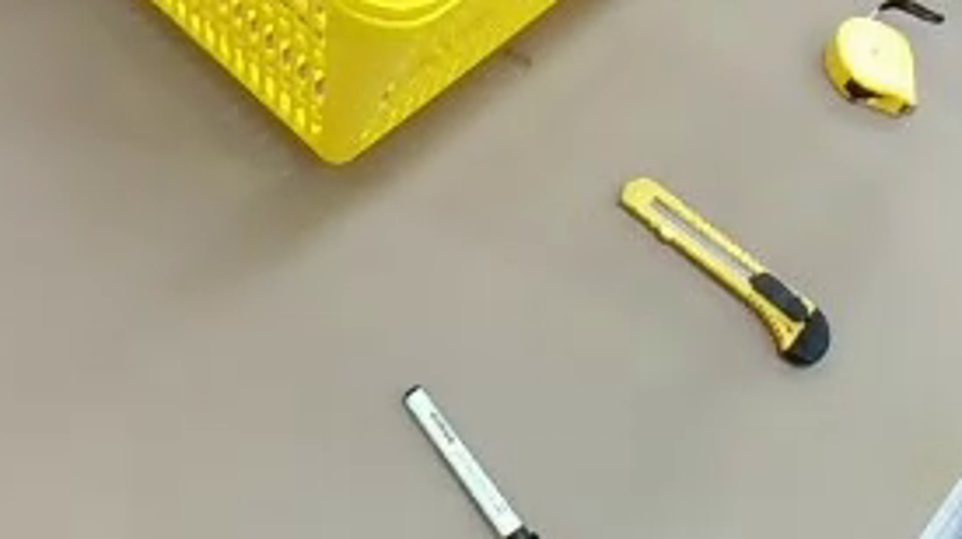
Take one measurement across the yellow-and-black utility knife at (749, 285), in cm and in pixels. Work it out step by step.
Real size ≈ 14.6 cm
Edges: (636, 180), (823, 355)
Size in the image = sqrt((823 - 636)^2 + (355 - 180)^2) = 256 px
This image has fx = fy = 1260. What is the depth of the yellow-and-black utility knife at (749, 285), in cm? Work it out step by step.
Depth = focal length * real size / size in the image = 1260 * 14.6 / 256 = 71.9 cm
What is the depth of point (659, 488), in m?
0.643
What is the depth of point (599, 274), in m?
0.688
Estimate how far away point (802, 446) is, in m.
0.666
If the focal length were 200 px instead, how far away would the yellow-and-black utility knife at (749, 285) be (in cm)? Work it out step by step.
Depth = focal length * real size / size in the image = 200 * 14.6 / 256 = 11.4 cm
